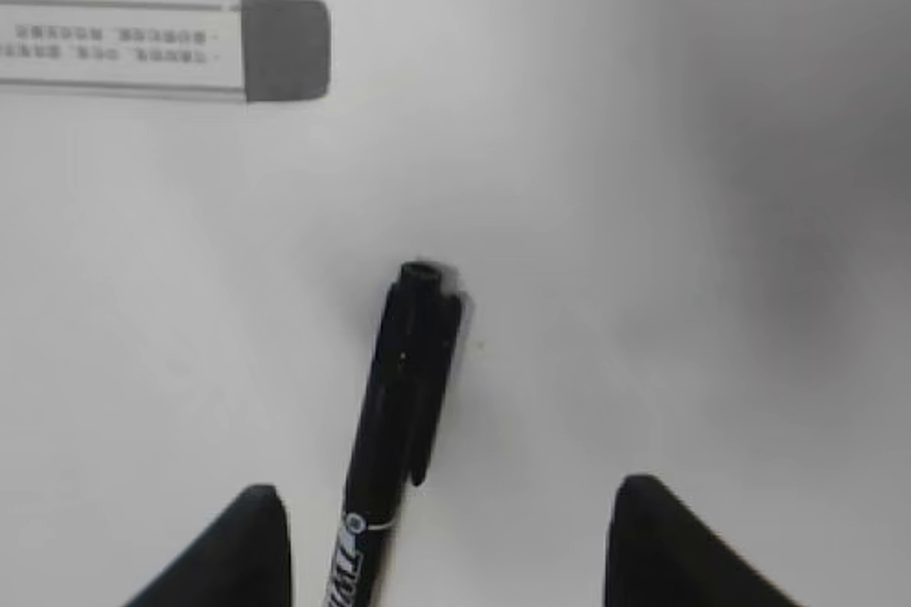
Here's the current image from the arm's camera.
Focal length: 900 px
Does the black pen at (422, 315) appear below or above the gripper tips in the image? Above
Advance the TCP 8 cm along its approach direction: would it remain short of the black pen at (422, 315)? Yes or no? No
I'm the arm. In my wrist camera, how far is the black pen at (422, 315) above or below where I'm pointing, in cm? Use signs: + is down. -1.8
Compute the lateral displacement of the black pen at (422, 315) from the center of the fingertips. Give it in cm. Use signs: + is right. -0.4
